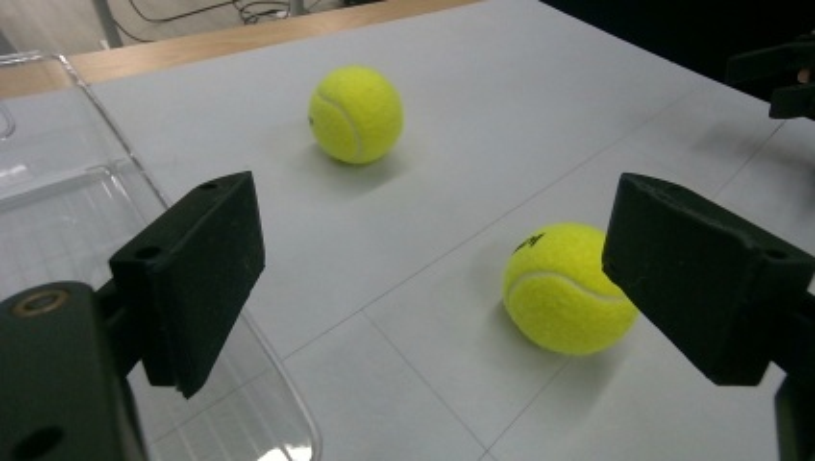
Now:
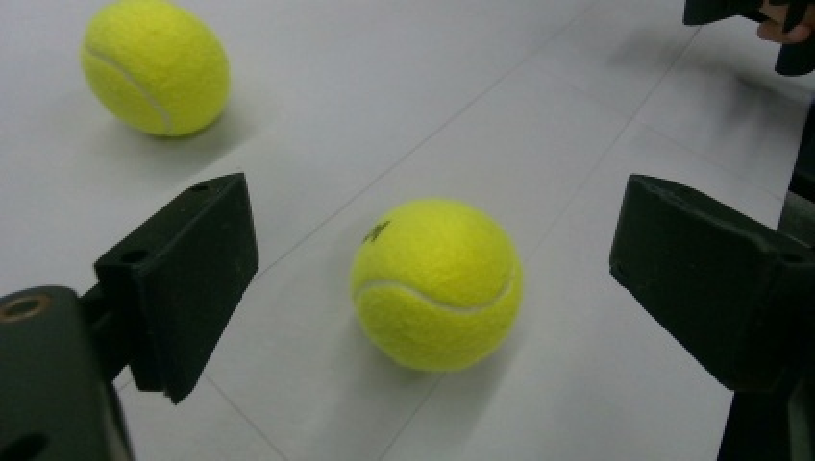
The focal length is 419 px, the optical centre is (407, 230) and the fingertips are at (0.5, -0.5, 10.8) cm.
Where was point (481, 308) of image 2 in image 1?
[617, 299]
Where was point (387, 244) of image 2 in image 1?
[545, 248]
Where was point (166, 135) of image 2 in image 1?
[348, 162]
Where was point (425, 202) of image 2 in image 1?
[570, 224]
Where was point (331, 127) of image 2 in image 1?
[466, 173]
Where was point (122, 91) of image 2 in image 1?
[339, 126]
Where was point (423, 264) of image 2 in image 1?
[576, 261]
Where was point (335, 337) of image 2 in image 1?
[478, 324]
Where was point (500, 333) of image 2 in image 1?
[626, 325]
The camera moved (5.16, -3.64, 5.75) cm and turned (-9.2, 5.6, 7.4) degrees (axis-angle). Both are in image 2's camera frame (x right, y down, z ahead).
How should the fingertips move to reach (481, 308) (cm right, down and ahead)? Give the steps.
Match in image 1: (617, 299)
Lens distortion: small
With the camera's turn undone = (617, 299) rotated by (9.2, -5.6, -7.4) degrees = (569, 206)
Parallax in y = 206 - 308 = -102 px
Pixels from centre = 206 - 230 = -24 px
Depth = (focal length · move down - pixels from centre · move ahead) / parallax = (419 · (-3.64) - (-24) · 5.75) / (-102) = (-1525.16 - (-138)) / (-102) = -1387.16 / (-102) = 13.6 cm
Right of the camera = (x - centre x) · depth / focal length = (481 - 407) · 13.6 / 419 = 2.4 cm
Down from the camera = (y - centre y) · depth / focal length = (308 - 230) · 13.6 / 419 = 2.5 cm
Offset = (right, down, depth) - fingertips = (2.4, 2.5, 13.6) - (0.5, -0.5, 10.8) = (1.9, 3.0, 2.8) cm
Would the fingertips close on that exact spot? no
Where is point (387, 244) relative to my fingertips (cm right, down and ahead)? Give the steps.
Match in image 1: (545, 248)
Lens distortion: small
With the camera's turn undone = (545, 248) rotated by (9.2, -5.6, -7.4) degrees = (499, 166)
Parallax in x = 499 - 387 = 112 px
Pixels from centre = 499 - 407 = 92 px
Depth = (focal length · move right - pixels from centre · move ahead) / parallax = (419 · 5.16 - 92 · 5.75) / 112 = (2162.04 - 529) / 112 = 1633.04 / 112 = 14.6 cm
Right of the camera = (x - centre x) · depth / focal length = (387 - 407) · 14.6 / 419 = -0.7 cm
Down from the camera = (y - centre y) · depth / focal length = (244 - 230) · 14.6 / 419 = 0.5 cm
Offset = (right, down, depth) - fingertips = (-0.7, 0.5, 14.6) - (0.5, -0.5, 10.8) = (-1.2, 1.0, 3.8) cm
Would the fingertips close on that exact spot? no
